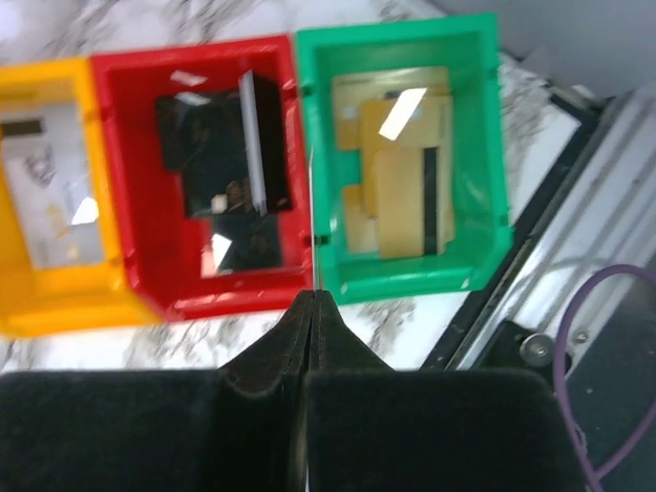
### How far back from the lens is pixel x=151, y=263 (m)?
Approximately 0.276 m

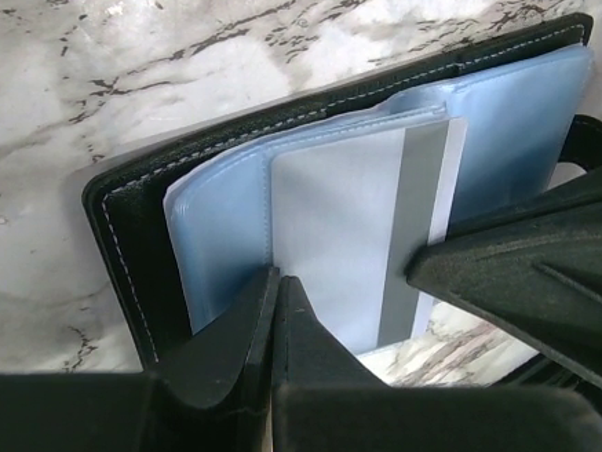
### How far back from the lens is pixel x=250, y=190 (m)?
Approximately 0.125 m

